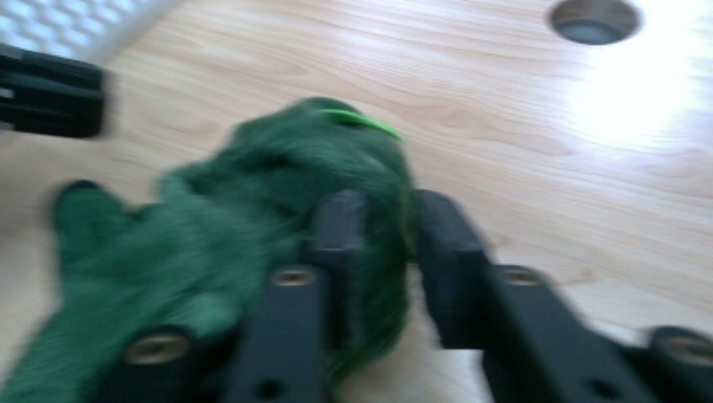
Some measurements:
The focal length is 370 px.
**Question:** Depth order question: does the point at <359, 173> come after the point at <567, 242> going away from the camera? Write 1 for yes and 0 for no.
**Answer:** 0

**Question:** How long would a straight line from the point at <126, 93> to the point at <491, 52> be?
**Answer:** approx. 249 millimeters

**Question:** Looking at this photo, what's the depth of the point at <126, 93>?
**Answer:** approx. 260 millimeters

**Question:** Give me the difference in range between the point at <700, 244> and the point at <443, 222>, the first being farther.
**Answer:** approx. 61 millimeters

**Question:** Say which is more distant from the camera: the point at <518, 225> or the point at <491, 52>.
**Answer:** the point at <491, 52>

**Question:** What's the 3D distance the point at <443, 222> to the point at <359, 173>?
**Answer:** approx. 33 millimeters

